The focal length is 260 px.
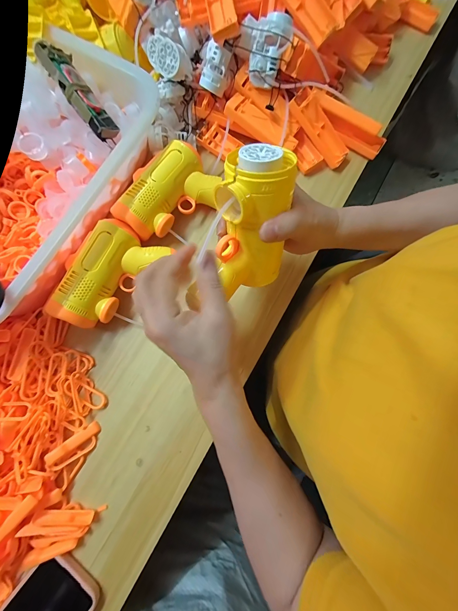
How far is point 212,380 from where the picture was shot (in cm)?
21.2

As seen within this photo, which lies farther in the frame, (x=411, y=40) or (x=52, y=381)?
(x=411, y=40)

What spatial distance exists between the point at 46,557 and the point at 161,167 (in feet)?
1.537

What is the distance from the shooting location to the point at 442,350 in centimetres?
16.6

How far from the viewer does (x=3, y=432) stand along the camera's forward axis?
28.1 cm

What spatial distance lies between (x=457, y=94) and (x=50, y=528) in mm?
1487

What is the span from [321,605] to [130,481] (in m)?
0.227

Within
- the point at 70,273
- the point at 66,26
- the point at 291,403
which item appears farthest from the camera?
the point at 66,26

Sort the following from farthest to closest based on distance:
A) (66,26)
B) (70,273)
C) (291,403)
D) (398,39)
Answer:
(398,39) > (66,26) > (70,273) > (291,403)

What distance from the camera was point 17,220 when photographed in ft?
1.099

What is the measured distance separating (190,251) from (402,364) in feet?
0.599

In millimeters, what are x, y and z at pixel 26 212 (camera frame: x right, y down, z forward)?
(-267, -123, 341)

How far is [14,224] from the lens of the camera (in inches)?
12.99

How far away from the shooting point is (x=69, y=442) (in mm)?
306

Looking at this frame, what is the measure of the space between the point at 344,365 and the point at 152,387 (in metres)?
0.236

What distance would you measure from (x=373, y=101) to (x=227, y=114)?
271 mm

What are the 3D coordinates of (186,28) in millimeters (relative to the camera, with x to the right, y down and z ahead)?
(-57, -369, 344)

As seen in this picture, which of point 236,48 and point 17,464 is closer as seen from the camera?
point 17,464

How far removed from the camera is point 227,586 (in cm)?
36.2

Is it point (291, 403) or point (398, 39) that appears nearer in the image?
point (291, 403)

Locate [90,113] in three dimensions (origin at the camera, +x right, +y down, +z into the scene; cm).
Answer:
(-16.7, -23.1, 31.0)

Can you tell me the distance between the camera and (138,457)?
12.54 inches

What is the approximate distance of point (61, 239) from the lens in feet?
1.000
